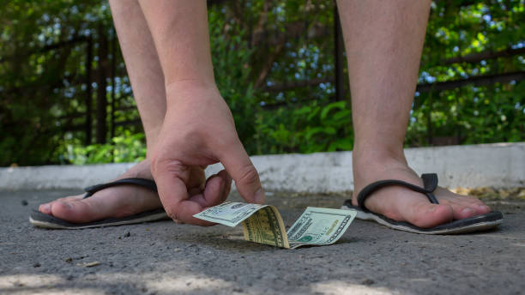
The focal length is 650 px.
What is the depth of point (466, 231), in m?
0.656
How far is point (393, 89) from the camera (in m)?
0.759
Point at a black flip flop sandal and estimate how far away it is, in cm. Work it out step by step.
Location: (429, 194)
Opposite edges: (345, 201), (499, 223)
Size in pixels = sqrt((499 - 345)**2 + (223 - 201)**2) = 156 px
Actual size ~ 15.7 cm
Depth = focal length * actual size / size in pixels = 650 * 15.7 / 156 = 65.4 cm
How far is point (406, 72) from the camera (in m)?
0.765
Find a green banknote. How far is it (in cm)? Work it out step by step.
Location: (274, 226)
Opposite edges: (194, 216), (346, 228)
Size in pixels = sqrt((346 - 194)**2 + (228 - 216)**2) = 152 px
Actual size ~ 14.8 cm
Depth = focal length * actual size / size in pixels = 650 * 14.8 / 152 = 63.3 cm
